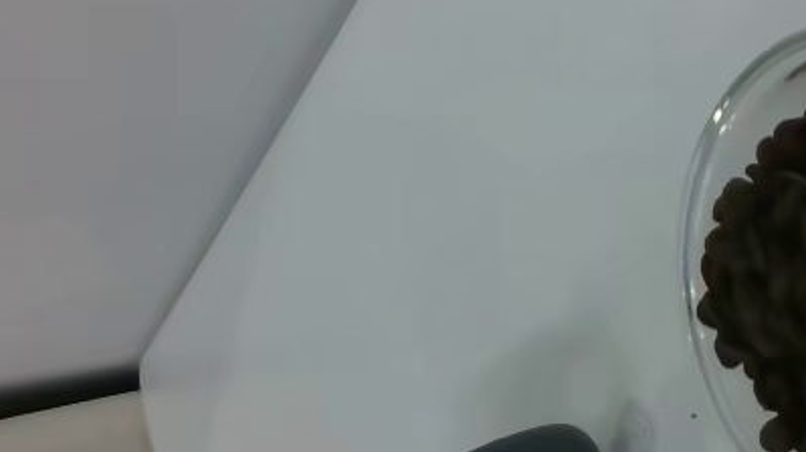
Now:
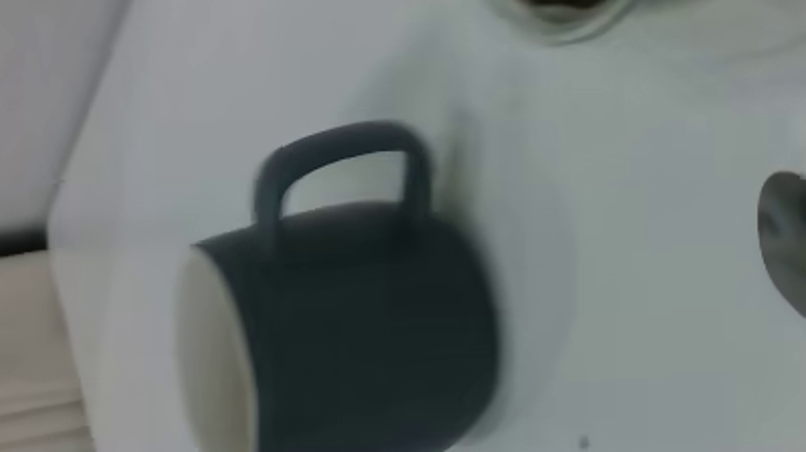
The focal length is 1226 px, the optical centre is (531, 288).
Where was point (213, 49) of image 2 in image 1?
[337, 258]
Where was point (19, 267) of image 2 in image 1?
[106, 409]
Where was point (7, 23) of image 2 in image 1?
[122, 207]
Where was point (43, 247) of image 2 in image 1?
[135, 388]
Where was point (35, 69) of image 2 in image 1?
[144, 243]
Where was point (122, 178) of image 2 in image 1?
[226, 349]
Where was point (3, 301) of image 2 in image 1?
[93, 446]
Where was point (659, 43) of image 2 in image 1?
out of view
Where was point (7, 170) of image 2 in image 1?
[105, 325]
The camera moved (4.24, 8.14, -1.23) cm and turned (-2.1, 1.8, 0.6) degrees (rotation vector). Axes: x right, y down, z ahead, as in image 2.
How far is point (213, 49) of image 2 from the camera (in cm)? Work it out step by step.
Match in image 1: (337, 258)
Lens distortion: small
Corrected for the turn = (337, 258) rotated by (2.1, -1.8, -0.6) degrees = (296, 215)
Disparity in y = 215 - 49 = 166 px
Pixels from centre = 215 - 288 = -73 px
Depth = (focal length * move down - pixels from centre * move ahead) / disparity = (1226 * 8.14 - (-73) * (-1.23)) / 166 = (9979.64 - 89.79) / 166 = 9889.85 / 166 = 59.6 cm
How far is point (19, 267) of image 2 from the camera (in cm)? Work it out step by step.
Match in image 1: (106, 409)
Lens distortion: small
Corrected for the turn = (106, 409) rotated by (2.1, -1.8, -0.6) degrees = (65, 370)
Disparity in y = 370 - 267 = 103 px
Pixels from centre = 370 - 288 = 82 px
Depth = (focal length * move down - pixels from centre * move ahead) / disparity = (1226 * 8.14 - 82 * (-1.23)) / 103 = (9979.64 - (-100.86)) / 103 = 10080.5 / 103 = 97.9 cm
